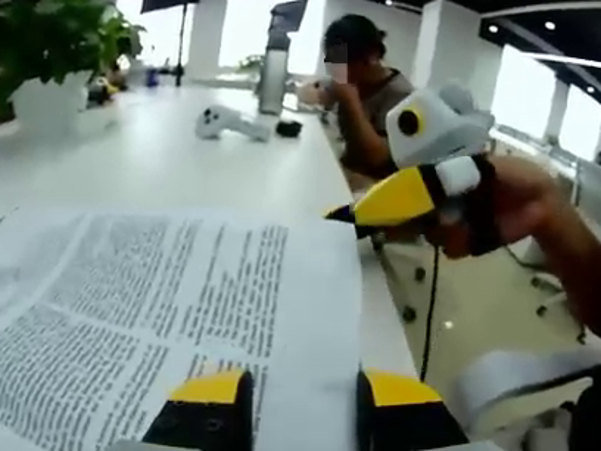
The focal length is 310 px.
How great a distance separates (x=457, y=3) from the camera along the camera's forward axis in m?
3.511

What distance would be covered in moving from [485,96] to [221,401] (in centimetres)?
584.6

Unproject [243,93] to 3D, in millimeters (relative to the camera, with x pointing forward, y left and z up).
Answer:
(1253, 243, 573)

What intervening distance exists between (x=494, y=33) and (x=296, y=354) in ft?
20.717

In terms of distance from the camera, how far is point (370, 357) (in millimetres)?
149

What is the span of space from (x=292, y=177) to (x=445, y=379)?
1103 millimetres

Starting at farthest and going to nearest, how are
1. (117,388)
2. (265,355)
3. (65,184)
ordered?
(65,184), (265,355), (117,388)

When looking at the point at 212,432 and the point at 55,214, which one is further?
the point at 55,214

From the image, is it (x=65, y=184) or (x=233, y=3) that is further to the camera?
(x=233, y=3)

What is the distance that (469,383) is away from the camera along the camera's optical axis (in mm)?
260

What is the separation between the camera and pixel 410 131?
24.5cm

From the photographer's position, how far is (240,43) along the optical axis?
4316 millimetres

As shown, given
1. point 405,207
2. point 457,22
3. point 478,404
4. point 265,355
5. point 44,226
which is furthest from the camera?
point 457,22

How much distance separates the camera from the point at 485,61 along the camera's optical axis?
4152 millimetres

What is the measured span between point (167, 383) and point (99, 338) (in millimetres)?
44

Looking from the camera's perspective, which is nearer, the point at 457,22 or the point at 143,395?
the point at 143,395

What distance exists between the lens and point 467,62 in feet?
12.953

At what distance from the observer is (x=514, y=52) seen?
13.139ft

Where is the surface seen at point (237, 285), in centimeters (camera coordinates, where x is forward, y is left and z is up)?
(16.6, 3.4, -3.2)

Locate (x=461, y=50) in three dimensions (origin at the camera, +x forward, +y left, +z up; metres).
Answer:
(3.866, -2.517, 2.777)

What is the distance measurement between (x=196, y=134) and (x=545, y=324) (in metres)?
2.004

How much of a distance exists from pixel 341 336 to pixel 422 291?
4.910ft

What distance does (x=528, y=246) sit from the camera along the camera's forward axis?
1.971 m
